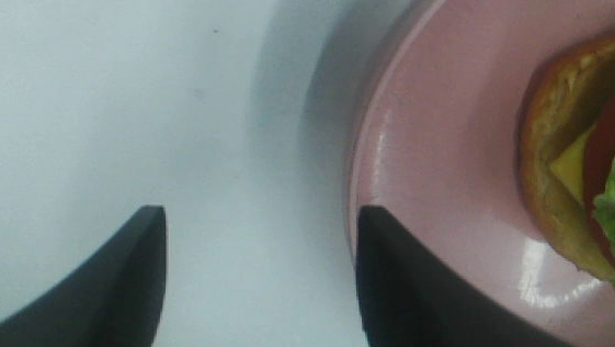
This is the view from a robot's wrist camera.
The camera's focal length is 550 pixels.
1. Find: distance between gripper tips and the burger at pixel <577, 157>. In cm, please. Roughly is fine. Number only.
14
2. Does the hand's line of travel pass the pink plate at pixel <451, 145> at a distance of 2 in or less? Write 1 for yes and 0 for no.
0
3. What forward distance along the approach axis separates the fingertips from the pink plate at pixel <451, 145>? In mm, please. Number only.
107
